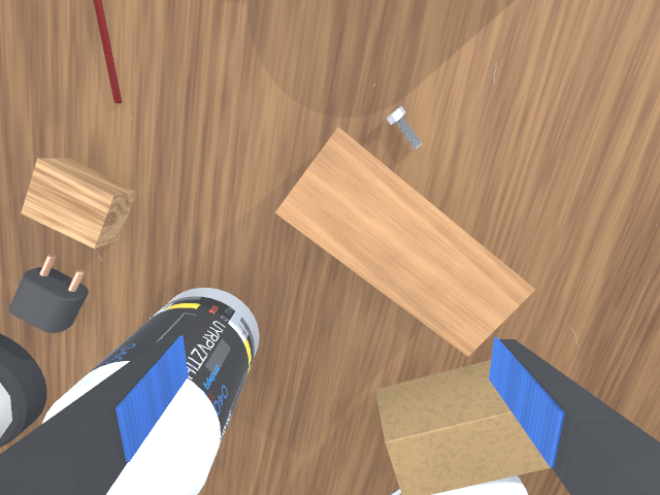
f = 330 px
1. Report the depth value at the bolt located at (x=404, y=127).
about 7.5 inches
2. Report the depth value at the bottle located at (x=199, y=401).
about 5.6 inches
3. Report the depth value at the box located at (x=453, y=432).
about 7.7 inches
4. Report the depth value at the block located at (x=402, y=244).
about 6.3 inches
